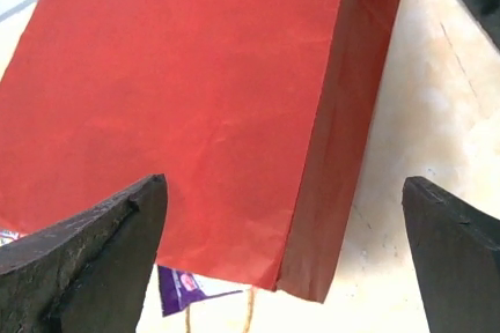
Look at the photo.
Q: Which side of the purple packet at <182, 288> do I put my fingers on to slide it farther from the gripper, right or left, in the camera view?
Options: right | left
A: right
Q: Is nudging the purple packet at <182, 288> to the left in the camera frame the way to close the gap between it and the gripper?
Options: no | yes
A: no
